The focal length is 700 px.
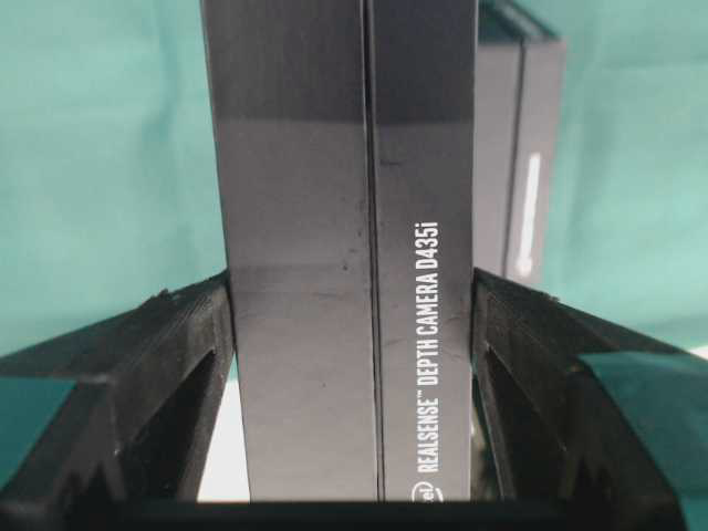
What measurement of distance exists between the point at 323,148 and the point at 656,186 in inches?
15.45

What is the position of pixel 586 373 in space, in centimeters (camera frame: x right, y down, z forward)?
(3.4, 1.6, 9.8)

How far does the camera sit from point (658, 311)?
0.532 m

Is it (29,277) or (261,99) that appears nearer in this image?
(261,99)

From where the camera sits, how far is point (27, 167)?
436 mm

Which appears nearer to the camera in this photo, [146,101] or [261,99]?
[261,99]

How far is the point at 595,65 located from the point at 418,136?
32.6 cm

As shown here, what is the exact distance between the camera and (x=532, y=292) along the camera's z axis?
140 millimetres

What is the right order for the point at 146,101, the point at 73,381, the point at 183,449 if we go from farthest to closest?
the point at 146,101
the point at 183,449
the point at 73,381

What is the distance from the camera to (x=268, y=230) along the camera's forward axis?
6.04 inches

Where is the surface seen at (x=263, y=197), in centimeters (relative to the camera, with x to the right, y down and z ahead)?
(-1.7, -1.3, 15.1)

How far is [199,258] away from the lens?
1.569 ft

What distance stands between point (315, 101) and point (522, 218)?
25.6cm

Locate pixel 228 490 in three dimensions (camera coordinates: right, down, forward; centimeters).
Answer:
(-9.6, 19.2, 58.6)

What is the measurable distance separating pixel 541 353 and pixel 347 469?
0.239 ft

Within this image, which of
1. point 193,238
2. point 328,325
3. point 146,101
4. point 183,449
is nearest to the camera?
point 183,449

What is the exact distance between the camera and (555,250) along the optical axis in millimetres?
495

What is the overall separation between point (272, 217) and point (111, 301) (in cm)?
37.1

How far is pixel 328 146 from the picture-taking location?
0.148 meters

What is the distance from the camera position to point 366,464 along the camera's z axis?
0.555 ft

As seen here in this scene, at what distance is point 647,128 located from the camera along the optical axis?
452 mm

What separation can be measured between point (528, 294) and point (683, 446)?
0.055 metres
